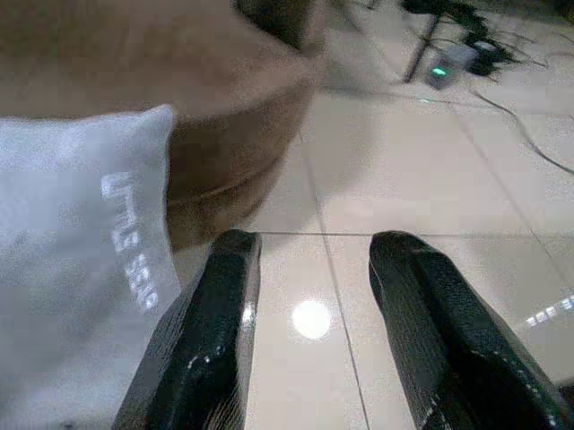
Point to the pillow. (x=81, y=224)
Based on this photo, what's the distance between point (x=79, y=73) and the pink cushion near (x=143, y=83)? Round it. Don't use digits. not in this picture
